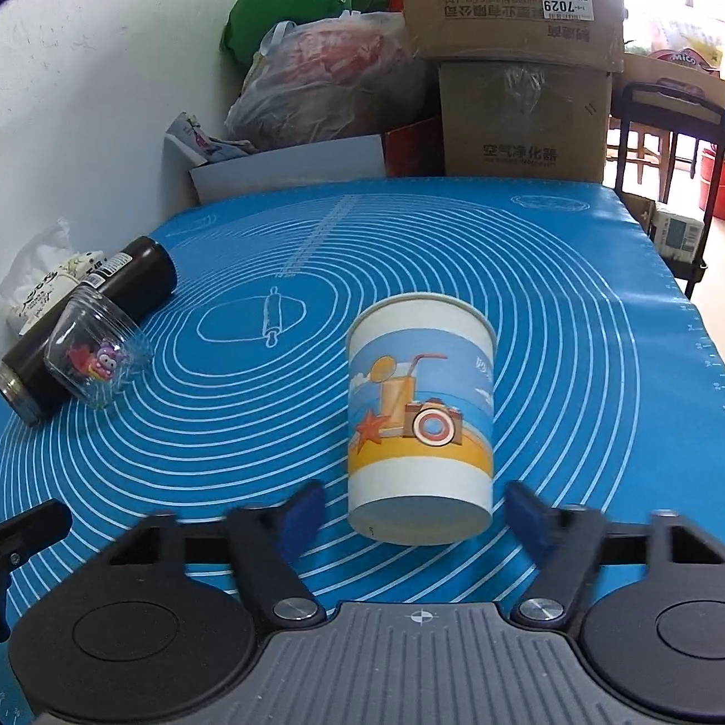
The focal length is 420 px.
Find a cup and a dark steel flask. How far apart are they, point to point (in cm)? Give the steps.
Cup: pixel (421, 351), depth ≈ 13.3 cm
Dark steel flask: pixel (136, 278), depth ≈ 28.9 cm
Gap in the image plane ≈ 26.1 cm
Depth gap = 28.9 - 13.3 = 15.6 cm
Distance = sqrt(gap in the image plane^2 + depth gap^2) = sqrt(26.1^2 + 15.6^2) = 30.4 cm
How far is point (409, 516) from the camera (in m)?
0.119
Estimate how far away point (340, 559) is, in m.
0.159
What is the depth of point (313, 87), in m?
0.490
